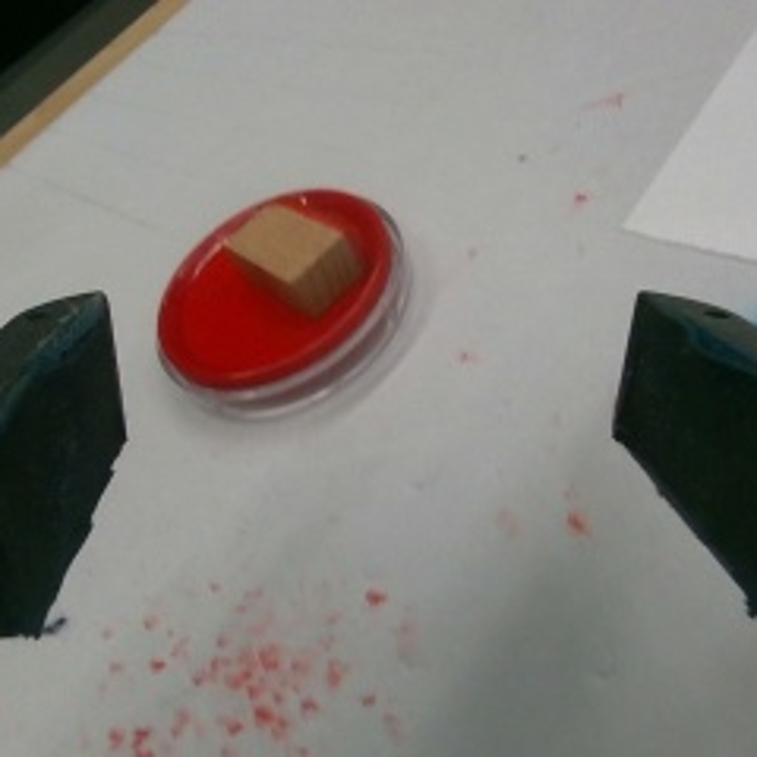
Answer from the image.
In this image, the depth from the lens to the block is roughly 179mm.
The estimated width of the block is 21mm.
